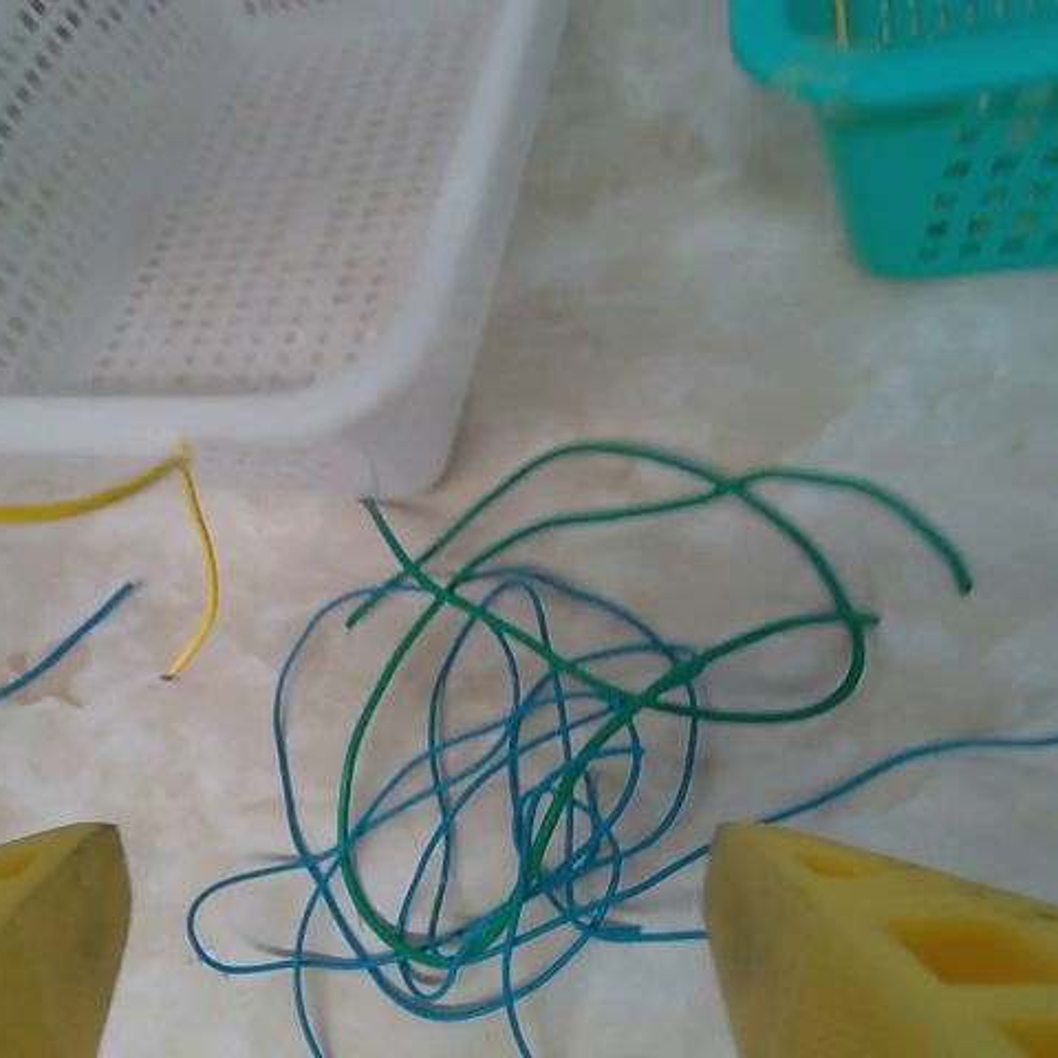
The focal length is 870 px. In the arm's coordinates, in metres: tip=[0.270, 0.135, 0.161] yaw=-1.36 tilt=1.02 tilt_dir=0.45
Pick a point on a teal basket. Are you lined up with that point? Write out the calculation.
Teal basket: at (968, 111)
Going straight down, the gripper lands at: (627, 963)
Error right in the picture ≈ 0.110 m
Error up in the picture ≈ 0.164 m
Picture right, in the arm's axes = (cos(yaw), sin(yaw)) = (cos(-1.36), sin(-1.36)) = (0.209, -0.978)
Picture up, in the arm's axes = (-sin(yaw), cos(yaw)) = (0.978, 0.209)
Move = error right × picture right + error up × picture up = 0.110 × (0.209, -0.978) + 0.164 × (0.978, 0.209) = (0.183, -0.073) m
New position = tip + move = (0.270, 0.135) + (0.183, -0.073) = (0.453, 0.062) m
Length of the move = √(0.183² + (-0.073)²) = 0.197 m
Lined up (within 0.02 m)? 0.197 ≥ 0.02, so no
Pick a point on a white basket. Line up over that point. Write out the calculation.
White basket: at (135, 225)
Going straight down, the gripper lands at: (627, 963)
Error right in the picture ≈ -0.190 m
Error up in the picture ≈ 0.322 m
Picture right, in the arm's axes = (cos(yaw), sin(yaw)) = (cos(-1.36), sin(-1.36)) = (0.209, -0.978)
Picture up, in the arm's axes = (-sin(yaw), cos(yaw)) = (0.978, 0.209)
Move = error right × picture right + error up × picture up = -0.190 × (0.209, -0.978) + 0.322 × (0.978, 0.209) = (0.275, 0.253) m
New position = tip + move = (0.270, 0.135) + (0.275, 0.253) = (0.545, 0.388) m
Length of the move = √(0.275² + 0.253²) = 0.374 m
Lined up before moving (within 0.02 m)? 0.374 ≥ 0.02, so no
